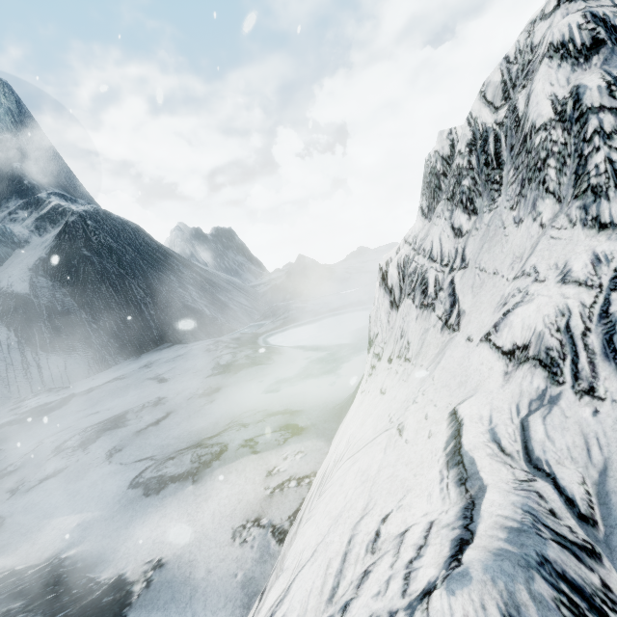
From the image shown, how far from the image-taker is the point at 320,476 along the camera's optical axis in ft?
9.51

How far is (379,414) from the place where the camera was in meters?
2.36

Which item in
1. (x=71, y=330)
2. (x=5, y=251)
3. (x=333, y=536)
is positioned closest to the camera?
(x=333, y=536)

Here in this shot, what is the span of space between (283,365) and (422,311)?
23.5ft

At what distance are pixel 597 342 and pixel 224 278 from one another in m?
31.7

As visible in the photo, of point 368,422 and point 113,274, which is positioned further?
point 113,274

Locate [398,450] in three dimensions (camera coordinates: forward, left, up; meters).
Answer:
(1.79, -0.52, -0.83)

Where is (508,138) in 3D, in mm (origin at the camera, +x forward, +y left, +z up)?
(2393, -1551, 1320)

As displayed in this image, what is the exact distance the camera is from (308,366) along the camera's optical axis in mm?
8812

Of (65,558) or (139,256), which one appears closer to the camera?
(65,558)

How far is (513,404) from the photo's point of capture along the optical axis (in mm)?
1554

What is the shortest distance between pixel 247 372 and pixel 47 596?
6.53m

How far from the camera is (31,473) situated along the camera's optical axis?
5.95m

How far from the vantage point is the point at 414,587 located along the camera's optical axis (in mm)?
1079

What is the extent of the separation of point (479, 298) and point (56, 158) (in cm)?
5252

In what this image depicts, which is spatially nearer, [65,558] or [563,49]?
[563,49]

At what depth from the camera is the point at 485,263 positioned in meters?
2.23

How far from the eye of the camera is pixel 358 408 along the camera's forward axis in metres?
2.92

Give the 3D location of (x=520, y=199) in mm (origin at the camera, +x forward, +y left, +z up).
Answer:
(2172, -1490, 770)

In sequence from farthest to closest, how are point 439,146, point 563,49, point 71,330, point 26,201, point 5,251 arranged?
point 26,201
point 5,251
point 71,330
point 439,146
point 563,49

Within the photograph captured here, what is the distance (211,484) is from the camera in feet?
13.7

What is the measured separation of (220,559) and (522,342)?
10.5ft

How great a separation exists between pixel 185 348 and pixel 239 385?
7.51 meters
